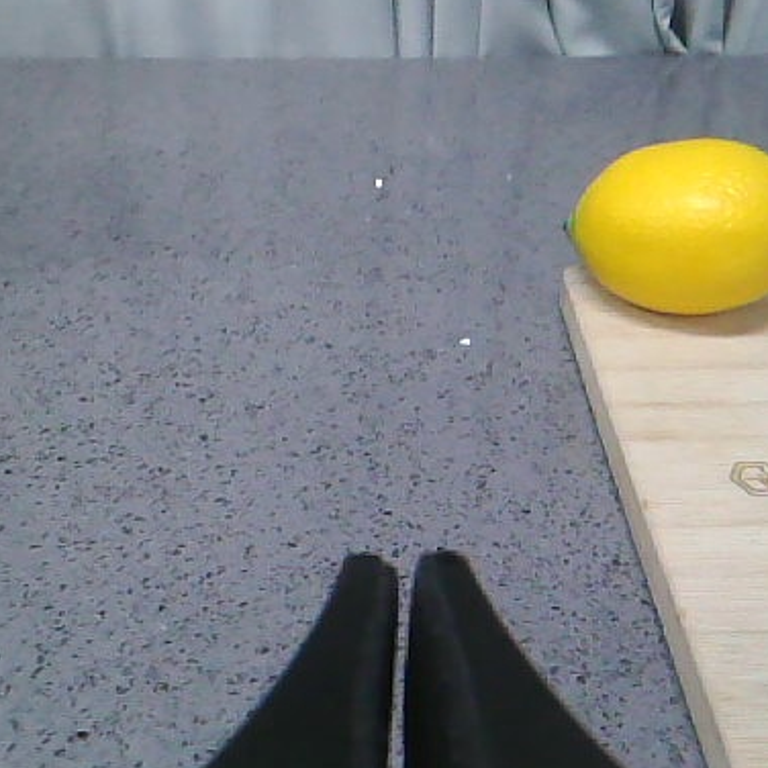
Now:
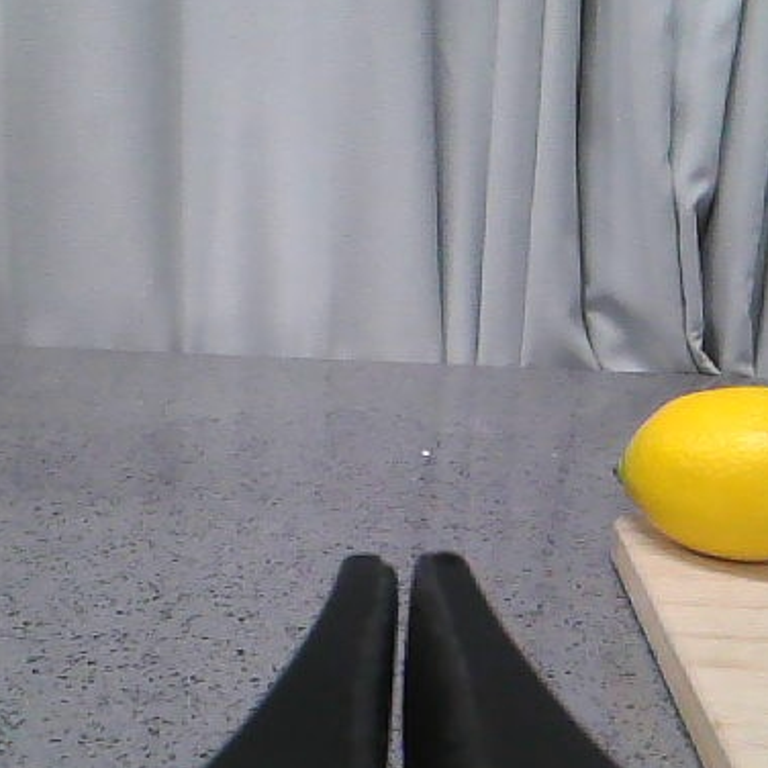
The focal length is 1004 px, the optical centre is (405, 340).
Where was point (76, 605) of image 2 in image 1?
[39, 394]
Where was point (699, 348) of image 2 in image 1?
[667, 26]
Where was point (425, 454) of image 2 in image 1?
[378, 185]
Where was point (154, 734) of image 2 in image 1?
[128, 532]
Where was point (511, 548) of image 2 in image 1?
[463, 298]
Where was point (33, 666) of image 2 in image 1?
[5, 467]
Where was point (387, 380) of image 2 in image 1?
[337, 86]
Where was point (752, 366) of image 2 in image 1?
[721, 42]
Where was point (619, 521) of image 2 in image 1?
[568, 273]
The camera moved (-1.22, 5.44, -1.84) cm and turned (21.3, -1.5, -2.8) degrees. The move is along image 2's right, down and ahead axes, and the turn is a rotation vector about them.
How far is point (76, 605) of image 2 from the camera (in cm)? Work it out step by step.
In image 1: (39, 394)
Lens distortion: small
Corrected for the turn = (39, 394) rotated by (-21.3, 1.5, 2.8) degrees = (25, 772)
Disparity in y = 772 − 605 = 167 px
Pixels from centre = 772 − 340 = 432 px
Depth = (focal length × move down − pixels from centre × move ahead) ÷ disparity = (1004 × 5.44 − 432 × (-1.84)) ÷ 167 = (5461.76 − (-794.88)) ÷ 167 = 6256.64 ÷ 167 = 37.5 cm
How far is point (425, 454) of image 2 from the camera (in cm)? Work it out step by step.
In image 1: (378, 185)
Lens distortion: small
Corrected for the turn = (378, 185) rotated by (-21.3, 1.5, 2.8) degrees = (403, 562)
Disparity in y = 562 − 454 = 108 px
Pixels from centre = 562 − 340 = 222 px
Depth = (focal length × move down − pixels from centre × move ahead) ÷ disparity = (1004 × 5.44 − 222 × (-1.84)) ÷ 108 = (5461.76 − (-408.48)) ÷ 108 = 5870.24 ÷ 108 = 54.4 cm
